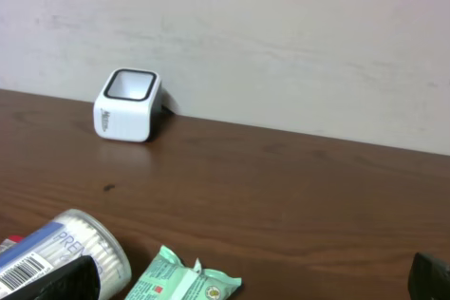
Prompt: Operator question: how far should I jog the arm left/right and up/down to center on the pale green wipes packet?
Response: Slide 55 mm to the left and 116 mm down.

Prompt: How far should the end effector advance along its axis to be level with the pale green wipes packet?
Response: I'd say 104 mm.

